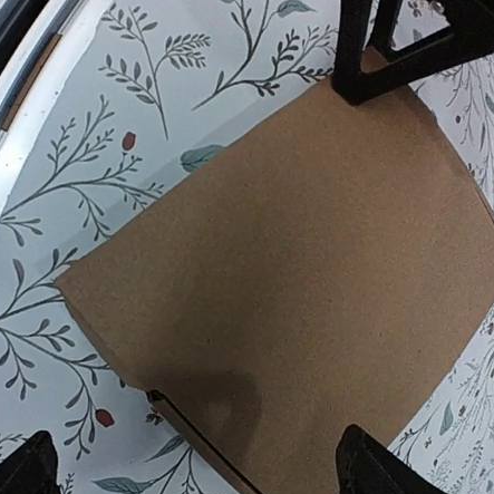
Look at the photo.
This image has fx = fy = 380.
Q: how much further forward from the fingertips to the box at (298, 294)
A: 2.0 inches
Q: To point my fingers straight at the box, up or down in my image?
A: up
Q: left or right to line up w/ the box?
A: right
